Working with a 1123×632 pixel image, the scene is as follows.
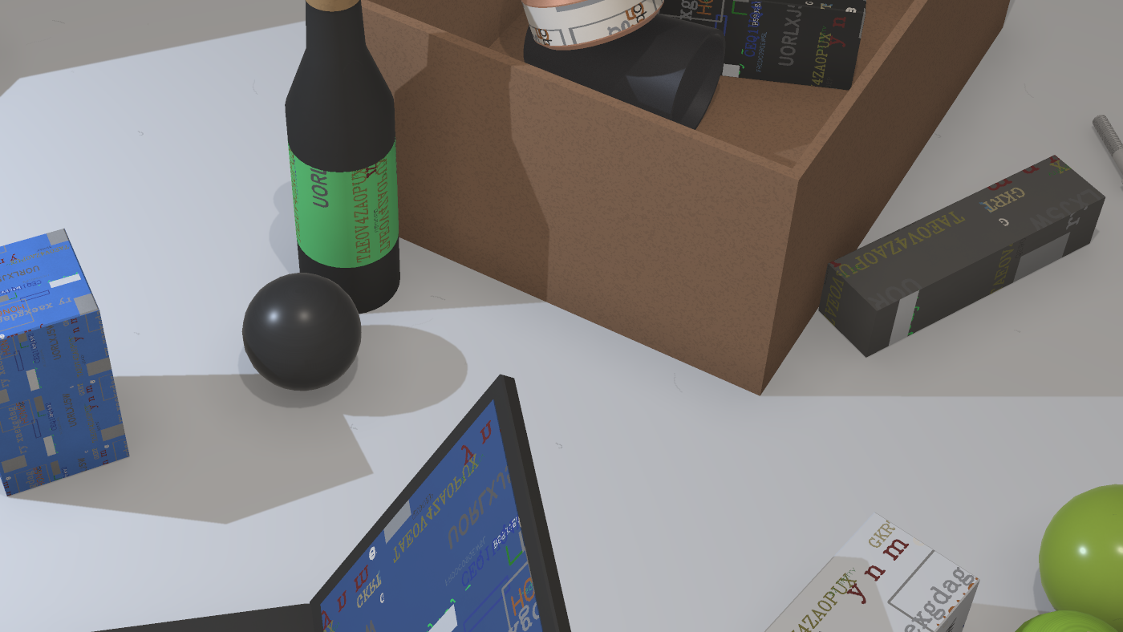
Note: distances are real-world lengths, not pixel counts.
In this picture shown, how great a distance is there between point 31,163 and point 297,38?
0.204m

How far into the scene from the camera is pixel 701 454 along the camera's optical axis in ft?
3.470

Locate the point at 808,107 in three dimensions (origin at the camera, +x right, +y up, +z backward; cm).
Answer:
(16.5, 13.9, -125.9)

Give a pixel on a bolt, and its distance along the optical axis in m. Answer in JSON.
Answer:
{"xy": [1109, 139], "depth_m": 1.237}

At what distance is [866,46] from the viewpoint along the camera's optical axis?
4.284ft

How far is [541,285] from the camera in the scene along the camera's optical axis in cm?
112.5

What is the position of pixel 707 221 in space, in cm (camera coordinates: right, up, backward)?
(7.9, 5.1, -101.8)

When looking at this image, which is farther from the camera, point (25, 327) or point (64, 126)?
point (64, 126)

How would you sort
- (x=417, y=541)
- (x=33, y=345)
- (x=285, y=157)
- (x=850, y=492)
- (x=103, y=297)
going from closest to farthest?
(x=417, y=541) → (x=33, y=345) → (x=850, y=492) → (x=103, y=297) → (x=285, y=157)

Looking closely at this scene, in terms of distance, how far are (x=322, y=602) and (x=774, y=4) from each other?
514 mm

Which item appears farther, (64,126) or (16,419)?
(64,126)

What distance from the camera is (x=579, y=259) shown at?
109.2cm

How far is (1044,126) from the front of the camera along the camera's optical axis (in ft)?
4.136

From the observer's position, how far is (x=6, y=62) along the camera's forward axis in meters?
1.264

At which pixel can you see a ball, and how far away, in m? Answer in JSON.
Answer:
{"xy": [302, 331], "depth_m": 1.031}

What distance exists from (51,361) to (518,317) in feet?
0.936

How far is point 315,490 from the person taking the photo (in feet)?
3.380

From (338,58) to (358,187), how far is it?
0.269 ft

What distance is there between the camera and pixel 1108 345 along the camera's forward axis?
1127mm
